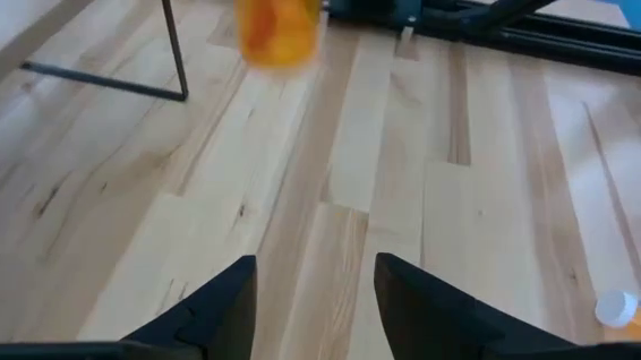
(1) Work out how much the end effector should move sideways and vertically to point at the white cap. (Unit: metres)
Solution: 0.223 metres to the right, 0.096 metres down
